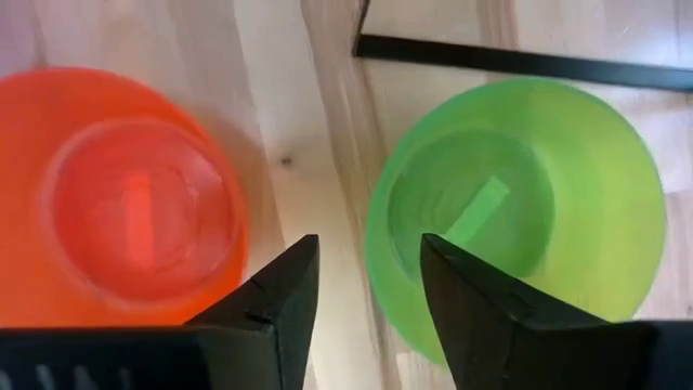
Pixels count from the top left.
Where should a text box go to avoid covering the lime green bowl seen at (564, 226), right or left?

Left.

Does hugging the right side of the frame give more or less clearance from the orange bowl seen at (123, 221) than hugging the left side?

More.

